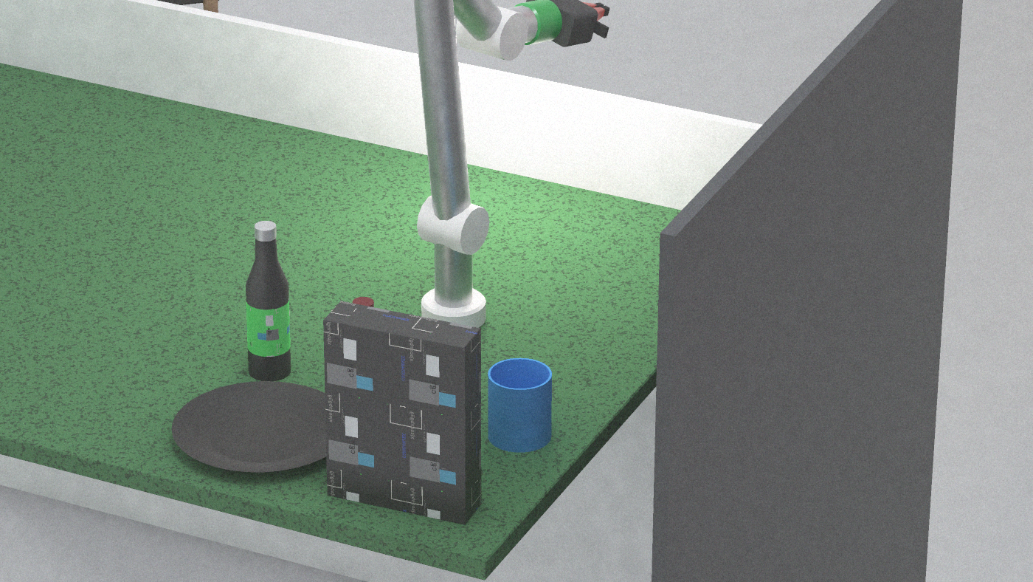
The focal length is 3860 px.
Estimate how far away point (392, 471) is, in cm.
509.0
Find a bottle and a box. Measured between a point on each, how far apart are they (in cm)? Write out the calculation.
Bottle: pixel (268, 310), depth ≈ 536.4 cm
Box: pixel (403, 411), depth ≈ 504.0 cm
Difference in the image plane ≈ 23.6 cm
Depth difference = 536.4 − 504.0 = 32.4 cm
Distance = √(difference in the image plane² + depth difference²) = √(23.6² + 32.4²) = 40.1 cm
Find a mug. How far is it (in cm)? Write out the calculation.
Location: (519, 405)
Opposite edges: (519, 358), (519, 452)
Apparent span = 452 − 358 = 94 px
True span ≈ 13.2 cm
Depth = focal length × true span ÷ apparent span = 3860 × 13.2 ÷ 94 = 542.0 cm
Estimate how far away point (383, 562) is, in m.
6.45
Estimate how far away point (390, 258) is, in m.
5.74
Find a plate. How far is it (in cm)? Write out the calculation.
Location: (254, 427)
Opposite edges: (172, 426), (325, 426)
Apparent span = 325 − 172 = 153 px
True span ≈ 20.9 cm
Depth = focal length × true span ÷ apparent span = 3860 × 20.9 ÷ 153 = 527.3 cm
